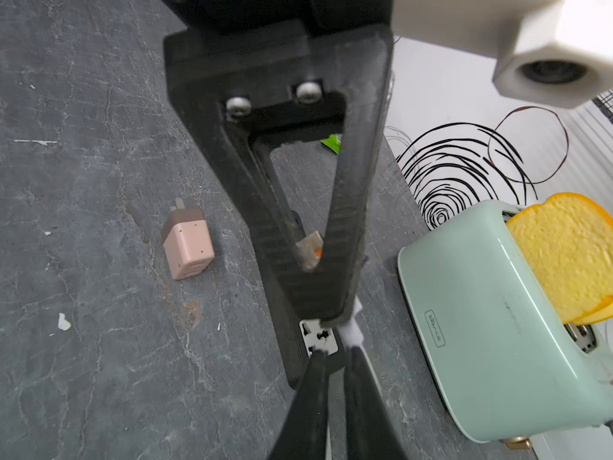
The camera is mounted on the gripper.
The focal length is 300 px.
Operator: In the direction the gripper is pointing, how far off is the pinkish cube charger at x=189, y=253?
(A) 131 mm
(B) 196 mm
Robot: A
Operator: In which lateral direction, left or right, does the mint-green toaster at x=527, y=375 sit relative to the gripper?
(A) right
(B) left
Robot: A
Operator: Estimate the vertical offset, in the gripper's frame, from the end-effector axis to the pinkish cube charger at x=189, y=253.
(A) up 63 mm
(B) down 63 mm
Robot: B
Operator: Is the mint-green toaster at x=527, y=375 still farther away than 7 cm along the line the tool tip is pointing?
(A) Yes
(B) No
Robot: A
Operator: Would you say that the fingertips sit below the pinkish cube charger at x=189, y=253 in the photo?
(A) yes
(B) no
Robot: A
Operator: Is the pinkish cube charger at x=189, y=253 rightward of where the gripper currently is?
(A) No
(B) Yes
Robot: A
